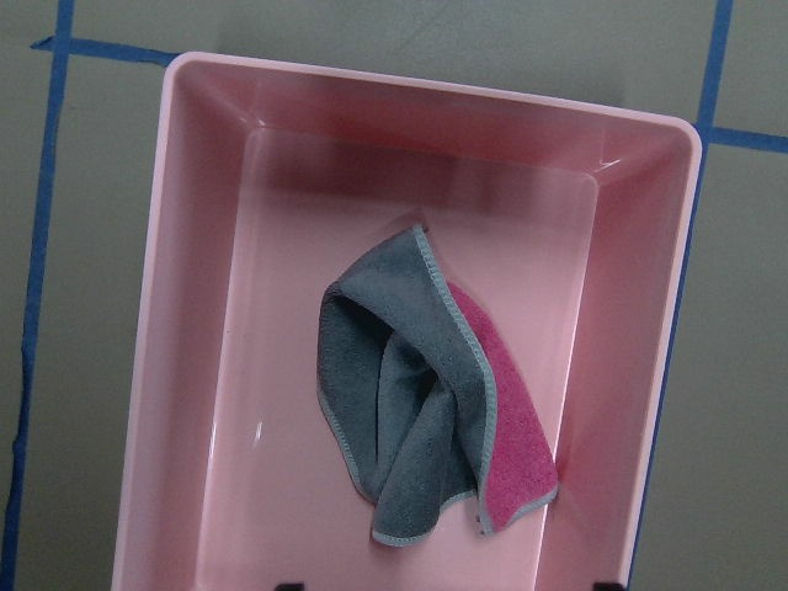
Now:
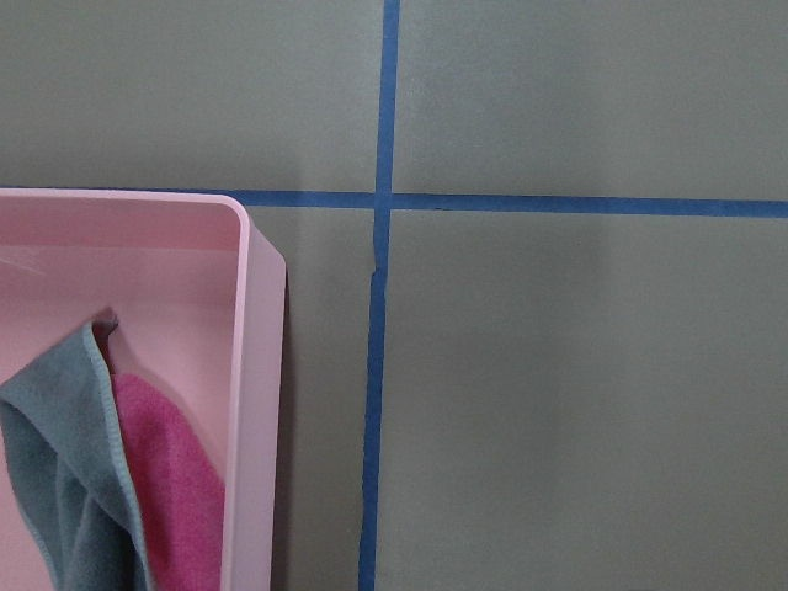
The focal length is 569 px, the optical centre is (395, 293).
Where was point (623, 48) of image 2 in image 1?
out of view
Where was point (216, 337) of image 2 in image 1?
[525, 254]
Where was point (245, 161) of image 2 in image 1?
[569, 76]
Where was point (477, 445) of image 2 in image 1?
[762, 376]
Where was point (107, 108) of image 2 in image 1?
out of view
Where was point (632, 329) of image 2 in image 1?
out of view
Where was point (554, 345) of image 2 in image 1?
out of view
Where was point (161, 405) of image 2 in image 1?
[479, 315]
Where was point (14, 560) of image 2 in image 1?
[310, 450]
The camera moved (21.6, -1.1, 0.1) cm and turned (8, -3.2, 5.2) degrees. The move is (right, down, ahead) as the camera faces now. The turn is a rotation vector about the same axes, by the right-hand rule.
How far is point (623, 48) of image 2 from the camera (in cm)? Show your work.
Match in image 1: out of view, so can't triangulate
Depth: about 35.8 cm
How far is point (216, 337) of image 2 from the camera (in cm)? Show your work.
Match in image 1: (525, 254)
Lens distortion: small
Without the rotation = (525, 254) rotated by (-8, 3.2, -5.2) degrees = (558, 320)
Shift in x = 558 - 216 = 342 px
Pixels from centre = 558 - 395 = 163 px
Depth = (focal length * move right - pixels from centre * move ahead) / shift = (569 * 21.6 - 163 * 0.1) / 342 = (12290.4 - 16.3) / 342 = 12274.1 / 342 = 35.9 cm
